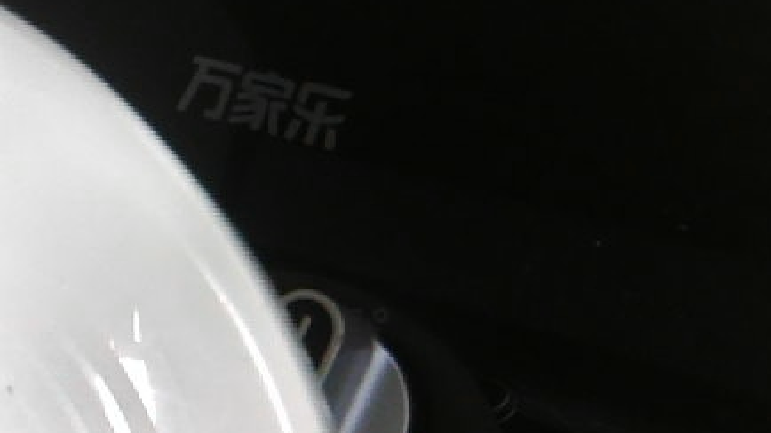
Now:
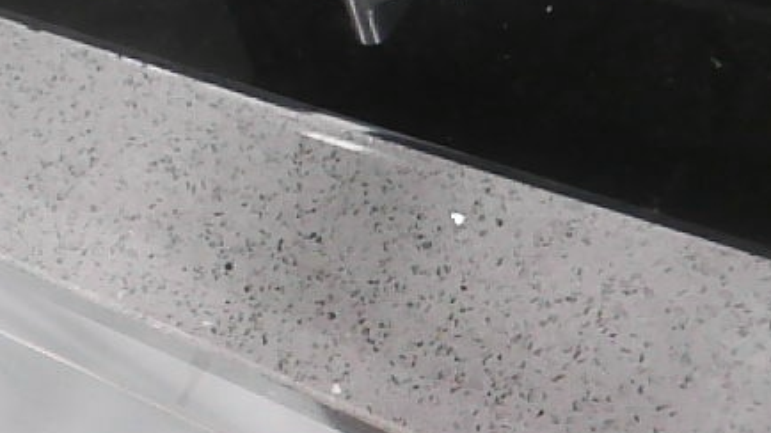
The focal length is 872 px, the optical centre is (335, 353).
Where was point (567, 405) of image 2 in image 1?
out of view
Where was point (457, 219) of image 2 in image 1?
out of view
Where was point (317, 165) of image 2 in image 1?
out of view
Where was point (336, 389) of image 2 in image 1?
out of view
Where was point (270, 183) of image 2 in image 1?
out of view
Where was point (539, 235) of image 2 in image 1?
out of view
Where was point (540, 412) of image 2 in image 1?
out of view
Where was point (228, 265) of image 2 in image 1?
out of view
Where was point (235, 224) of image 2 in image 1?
out of view
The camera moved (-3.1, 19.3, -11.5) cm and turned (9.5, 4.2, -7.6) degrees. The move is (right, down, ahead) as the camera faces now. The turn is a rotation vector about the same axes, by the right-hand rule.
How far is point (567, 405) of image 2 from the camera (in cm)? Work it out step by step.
In image 1: out of view, so can't triangulate
Depth ≈ 24.1 cm
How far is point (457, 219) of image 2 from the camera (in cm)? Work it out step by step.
In image 1: out of view, so can't triangulate
Depth ≈ 26.8 cm
